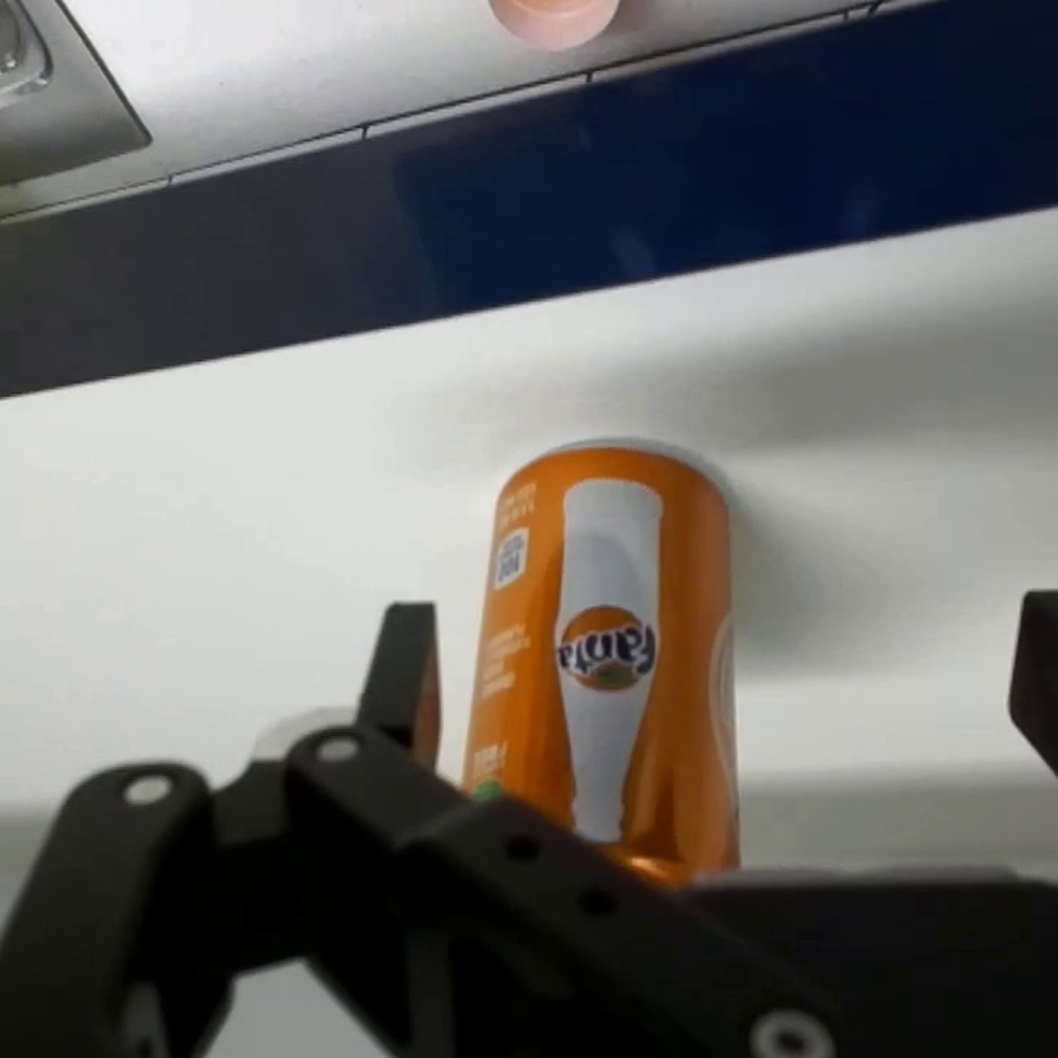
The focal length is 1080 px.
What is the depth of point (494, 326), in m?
0.217
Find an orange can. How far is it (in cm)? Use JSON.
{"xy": [603, 722], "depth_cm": 20.5}
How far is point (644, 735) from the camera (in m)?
0.205
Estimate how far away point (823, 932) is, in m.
0.091
